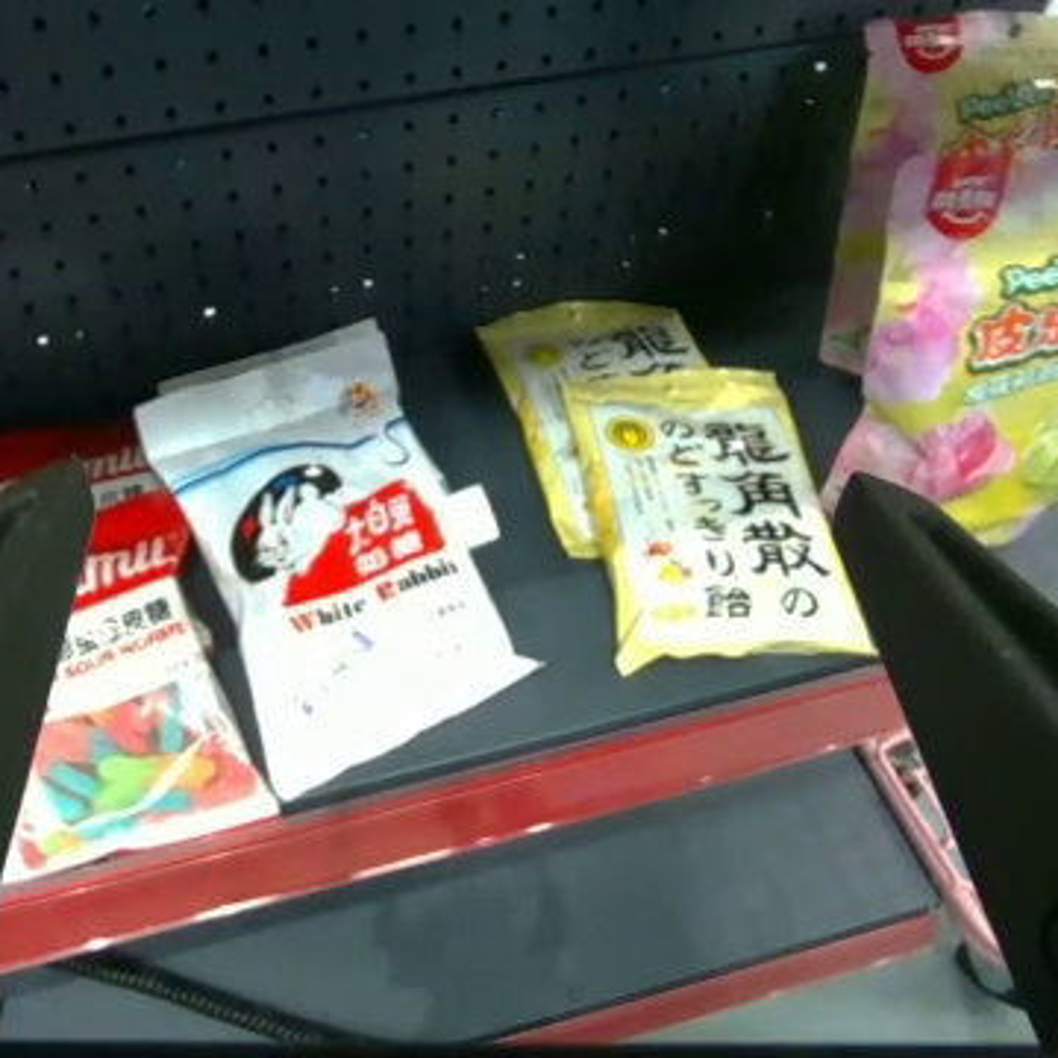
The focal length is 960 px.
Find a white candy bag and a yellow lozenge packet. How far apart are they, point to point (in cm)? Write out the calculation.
White candy bag: at (286, 454), depth: about 50.0 cm
Yellow lozenge packet: at (730, 577), depth: about 48.7 cm
Gap in the image plane: about 23.5 cm
Depth gap = 50.0 - 48.7 = 1.3 cm
Distance = sqrt(gap in the image plane^2 + depth gap^2) = sqrt(23.5^2 + 1.3^2) = 23.5 cm
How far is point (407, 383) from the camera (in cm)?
60.4
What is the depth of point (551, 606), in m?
0.503
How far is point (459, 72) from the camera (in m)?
0.500
